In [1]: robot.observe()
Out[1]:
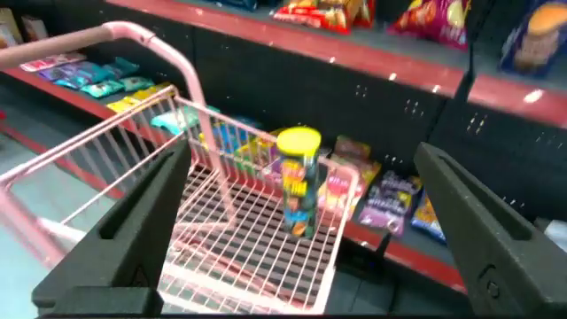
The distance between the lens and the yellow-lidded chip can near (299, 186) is 18.7 inches.
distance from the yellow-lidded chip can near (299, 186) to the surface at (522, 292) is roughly 16.1 inches
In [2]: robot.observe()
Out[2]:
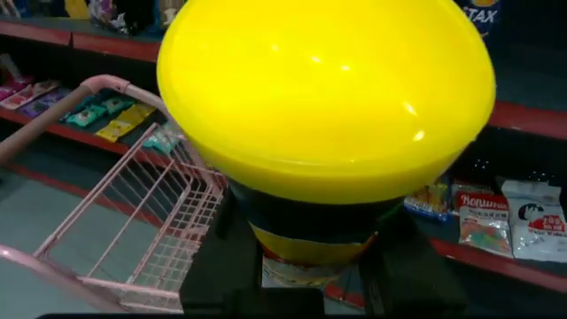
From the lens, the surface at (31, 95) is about 55.0 inches away.
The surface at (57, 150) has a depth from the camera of 68.4 inches.
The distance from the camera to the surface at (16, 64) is 58.3 inches.
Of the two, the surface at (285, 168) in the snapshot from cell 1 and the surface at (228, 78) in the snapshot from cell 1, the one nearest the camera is the surface at (285, 168) in the snapshot from cell 1.
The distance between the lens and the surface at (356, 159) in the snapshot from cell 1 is 35.4 inches.
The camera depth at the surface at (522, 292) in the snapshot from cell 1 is 2.7 inches.
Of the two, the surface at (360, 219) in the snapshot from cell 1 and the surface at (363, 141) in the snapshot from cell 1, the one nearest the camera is the surface at (360, 219) in the snapshot from cell 1.
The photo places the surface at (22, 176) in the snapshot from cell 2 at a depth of 67.8 inches.
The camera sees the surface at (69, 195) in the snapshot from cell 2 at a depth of 64.9 inches.
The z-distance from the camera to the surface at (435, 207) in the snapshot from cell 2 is 31.2 inches.
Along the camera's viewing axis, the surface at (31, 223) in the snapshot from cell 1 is 14.4 inches out.
